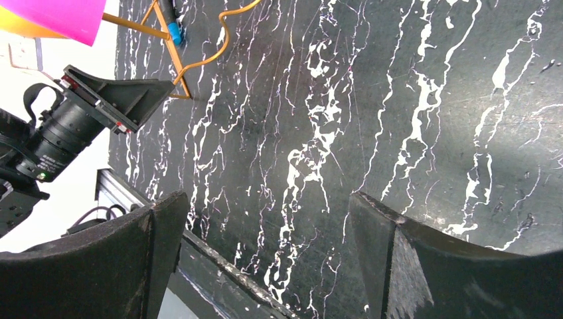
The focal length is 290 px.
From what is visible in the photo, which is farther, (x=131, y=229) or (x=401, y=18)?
(x=401, y=18)

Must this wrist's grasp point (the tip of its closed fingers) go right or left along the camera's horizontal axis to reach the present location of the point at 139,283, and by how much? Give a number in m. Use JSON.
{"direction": "left", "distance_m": 0.041}

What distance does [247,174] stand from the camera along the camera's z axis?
431 millimetres

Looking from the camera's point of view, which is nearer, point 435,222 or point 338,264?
point 435,222

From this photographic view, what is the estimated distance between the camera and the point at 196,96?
497mm

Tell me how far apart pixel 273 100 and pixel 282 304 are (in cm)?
28.3

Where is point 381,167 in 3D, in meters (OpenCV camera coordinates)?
(0.106, 0.005, 0.306)

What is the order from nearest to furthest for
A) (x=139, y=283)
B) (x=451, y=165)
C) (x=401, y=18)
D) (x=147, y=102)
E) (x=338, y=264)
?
(x=139, y=283) → (x=451, y=165) → (x=401, y=18) → (x=338, y=264) → (x=147, y=102)

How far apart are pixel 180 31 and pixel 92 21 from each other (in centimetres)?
25.9

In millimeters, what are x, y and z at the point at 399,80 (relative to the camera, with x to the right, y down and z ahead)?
(119, -83, 290)

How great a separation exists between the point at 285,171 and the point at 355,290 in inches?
6.55

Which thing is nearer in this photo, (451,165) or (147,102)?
(451,165)

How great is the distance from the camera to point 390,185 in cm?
30.1

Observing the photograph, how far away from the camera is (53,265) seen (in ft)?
0.199

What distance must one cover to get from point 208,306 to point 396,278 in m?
0.496

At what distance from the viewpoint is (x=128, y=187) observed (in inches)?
26.76

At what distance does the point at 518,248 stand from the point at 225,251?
0.380m

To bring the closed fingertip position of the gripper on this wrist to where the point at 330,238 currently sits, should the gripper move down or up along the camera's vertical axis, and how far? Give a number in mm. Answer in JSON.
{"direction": "down", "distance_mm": 75}

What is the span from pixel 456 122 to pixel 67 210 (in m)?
0.885

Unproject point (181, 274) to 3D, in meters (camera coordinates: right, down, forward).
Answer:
(-0.195, 0.218, 0.556)

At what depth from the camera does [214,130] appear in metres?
0.472

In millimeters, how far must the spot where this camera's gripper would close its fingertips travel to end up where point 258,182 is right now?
269

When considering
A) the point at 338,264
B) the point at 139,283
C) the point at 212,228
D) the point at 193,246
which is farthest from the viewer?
the point at 193,246

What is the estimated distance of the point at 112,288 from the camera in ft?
0.269

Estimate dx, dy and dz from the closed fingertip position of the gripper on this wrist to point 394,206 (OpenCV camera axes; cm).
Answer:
(12.5, 2.8, 15.0)

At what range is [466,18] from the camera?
0.252 meters

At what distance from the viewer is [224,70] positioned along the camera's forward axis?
449 mm
